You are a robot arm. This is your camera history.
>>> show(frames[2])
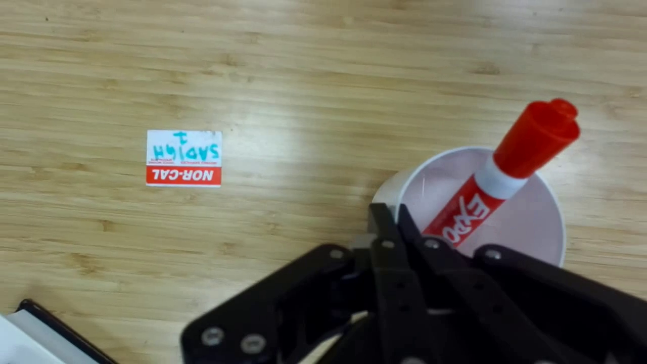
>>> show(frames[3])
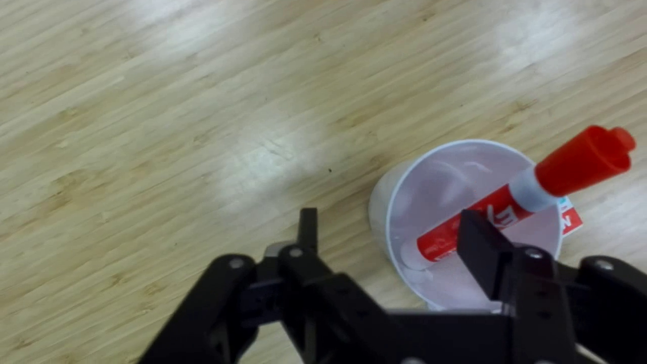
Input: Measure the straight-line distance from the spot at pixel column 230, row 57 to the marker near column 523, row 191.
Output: 0.185 m
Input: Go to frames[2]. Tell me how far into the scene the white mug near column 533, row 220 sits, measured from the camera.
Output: 0.188 m
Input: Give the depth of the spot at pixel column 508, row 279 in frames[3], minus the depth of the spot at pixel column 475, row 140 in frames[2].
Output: -0.129 m
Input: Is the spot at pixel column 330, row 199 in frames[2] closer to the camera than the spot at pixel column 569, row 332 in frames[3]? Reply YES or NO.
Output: NO
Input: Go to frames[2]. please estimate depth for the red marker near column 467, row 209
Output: 0.158 m
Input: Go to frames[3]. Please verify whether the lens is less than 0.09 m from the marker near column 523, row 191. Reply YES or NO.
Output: NO
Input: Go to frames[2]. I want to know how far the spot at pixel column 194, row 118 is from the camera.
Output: 0.252 m
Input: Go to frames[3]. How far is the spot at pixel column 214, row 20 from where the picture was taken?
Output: 0.235 m
